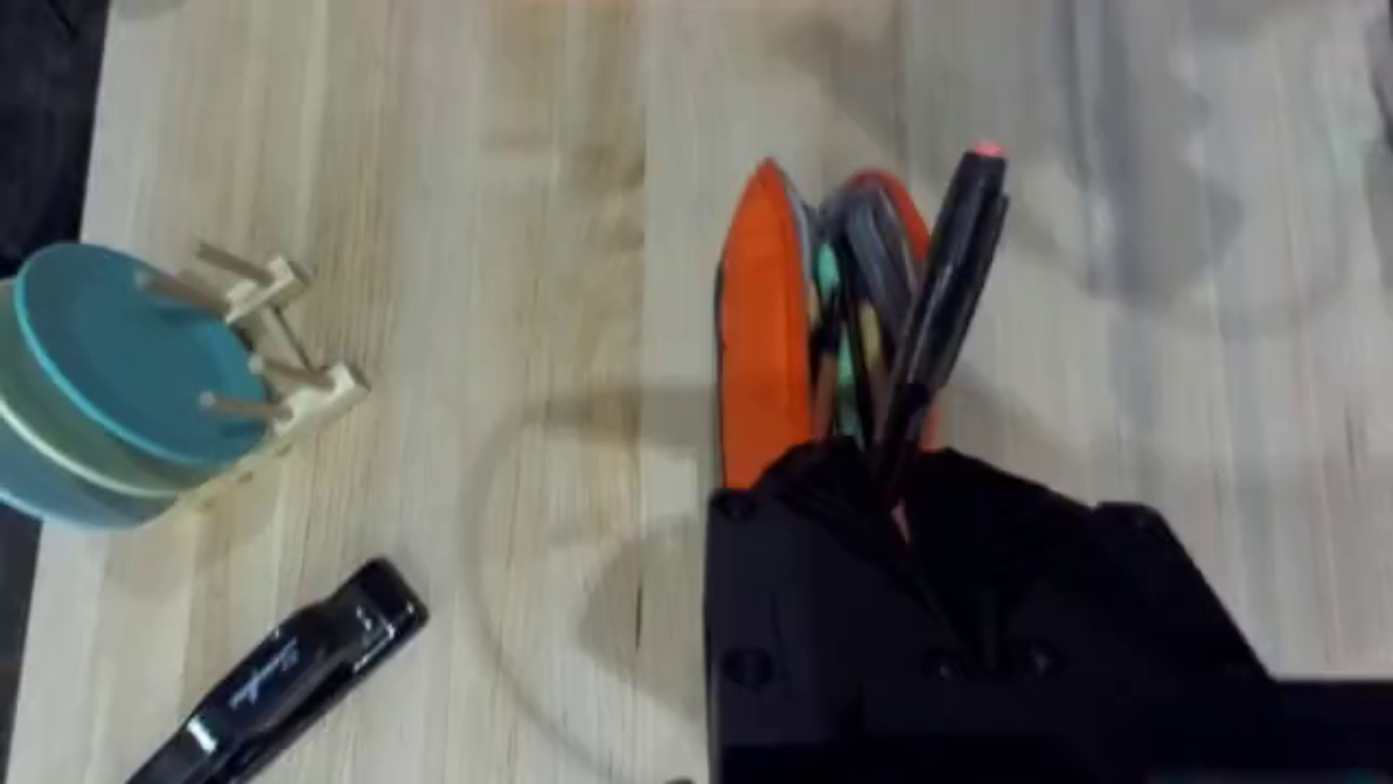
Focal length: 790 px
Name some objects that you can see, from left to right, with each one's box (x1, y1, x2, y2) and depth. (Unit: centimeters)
- light green plate: [0, 281, 209, 499]; 29.7 cm
- blue plate: [0, 418, 172, 529]; 30.7 cm
- blue plate: [15, 244, 266, 466]; 33.3 cm
- black stapler: [128, 560, 429, 784]; 33.1 cm
- orange pencil case: [716, 159, 929, 488]; 31.2 cm

